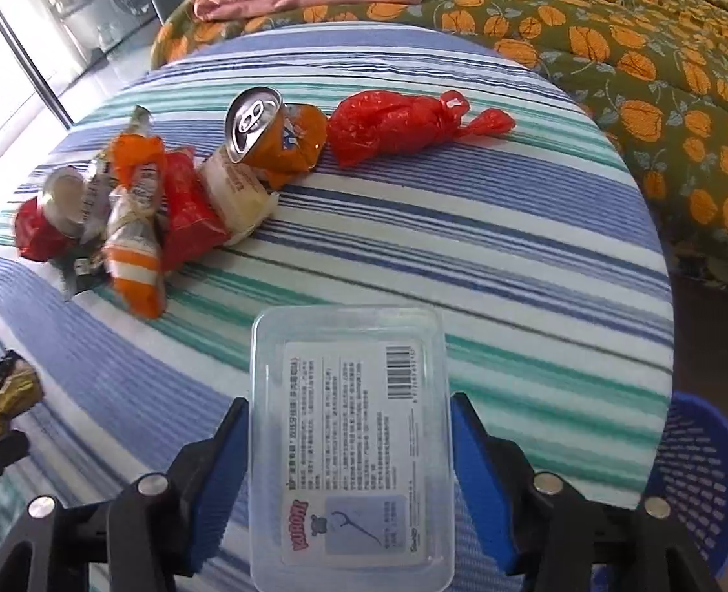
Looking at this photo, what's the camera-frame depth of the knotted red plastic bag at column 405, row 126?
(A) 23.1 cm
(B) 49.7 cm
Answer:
(A)
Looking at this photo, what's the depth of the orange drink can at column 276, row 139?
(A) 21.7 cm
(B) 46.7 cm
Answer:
(A)
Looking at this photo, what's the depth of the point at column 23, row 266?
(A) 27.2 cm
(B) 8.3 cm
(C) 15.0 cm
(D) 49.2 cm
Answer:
(A)
